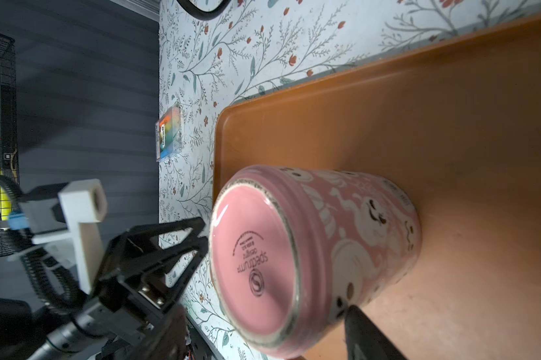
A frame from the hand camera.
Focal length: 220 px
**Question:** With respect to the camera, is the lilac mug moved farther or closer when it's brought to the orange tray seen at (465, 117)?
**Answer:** farther

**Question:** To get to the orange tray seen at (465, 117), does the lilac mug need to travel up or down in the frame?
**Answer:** up

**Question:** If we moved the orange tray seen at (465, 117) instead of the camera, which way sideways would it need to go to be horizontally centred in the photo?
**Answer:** left

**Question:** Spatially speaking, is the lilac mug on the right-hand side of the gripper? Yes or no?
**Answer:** yes

